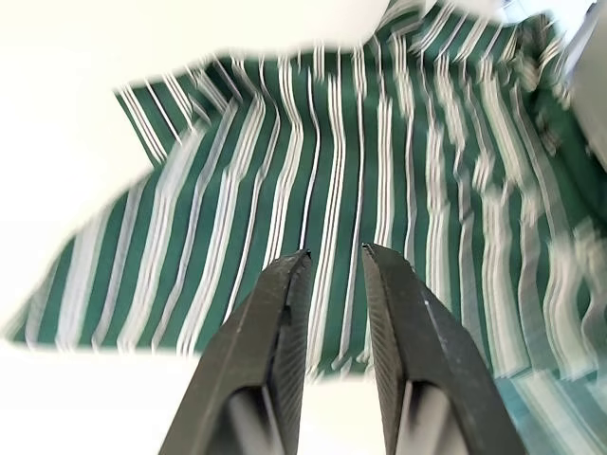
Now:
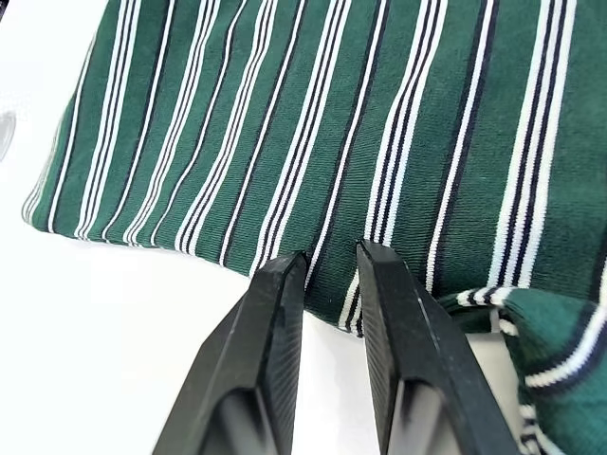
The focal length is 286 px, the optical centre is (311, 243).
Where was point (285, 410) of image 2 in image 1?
on the gripper
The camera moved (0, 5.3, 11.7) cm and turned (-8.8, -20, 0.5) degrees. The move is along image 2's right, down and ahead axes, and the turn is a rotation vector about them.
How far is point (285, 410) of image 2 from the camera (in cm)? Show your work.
Same point in image 1: it moves with the camera, so can't triangulate
Estimated depth ~ 6.5 cm
